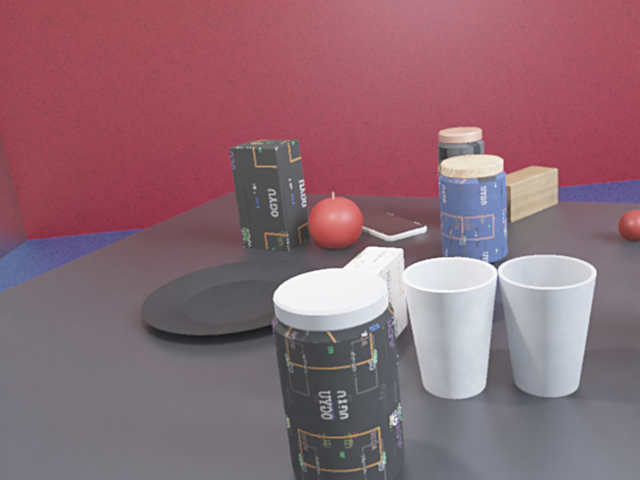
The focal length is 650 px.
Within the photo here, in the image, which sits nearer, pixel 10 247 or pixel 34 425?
pixel 34 425

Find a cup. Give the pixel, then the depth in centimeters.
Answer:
[451,323], 54.0 centimeters

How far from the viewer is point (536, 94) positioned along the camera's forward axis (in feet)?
12.90

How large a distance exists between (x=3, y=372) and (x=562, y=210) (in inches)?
33.17

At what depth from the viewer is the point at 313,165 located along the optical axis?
4.08m

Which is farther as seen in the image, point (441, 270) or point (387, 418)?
point (441, 270)

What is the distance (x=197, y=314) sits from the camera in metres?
0.80

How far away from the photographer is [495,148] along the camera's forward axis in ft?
13.24

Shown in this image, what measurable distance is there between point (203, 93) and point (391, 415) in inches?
146.09

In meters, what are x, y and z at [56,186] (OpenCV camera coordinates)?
(-1.675, -0.340, 4.132)

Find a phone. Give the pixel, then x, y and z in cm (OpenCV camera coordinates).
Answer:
(389, 226), at (11.2, -2.2, 104.8)

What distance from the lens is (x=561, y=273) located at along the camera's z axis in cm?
58.1

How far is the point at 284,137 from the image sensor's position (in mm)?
4025

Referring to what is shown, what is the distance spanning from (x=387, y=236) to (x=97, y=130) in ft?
11.25

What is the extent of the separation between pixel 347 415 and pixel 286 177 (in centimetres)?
59.3

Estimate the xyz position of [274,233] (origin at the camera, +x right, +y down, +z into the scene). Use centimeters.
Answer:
(-7.1, -1.0, 101.0)

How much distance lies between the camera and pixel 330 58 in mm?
3878

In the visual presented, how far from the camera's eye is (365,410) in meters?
0.44

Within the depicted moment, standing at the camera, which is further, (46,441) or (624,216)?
(624,216)
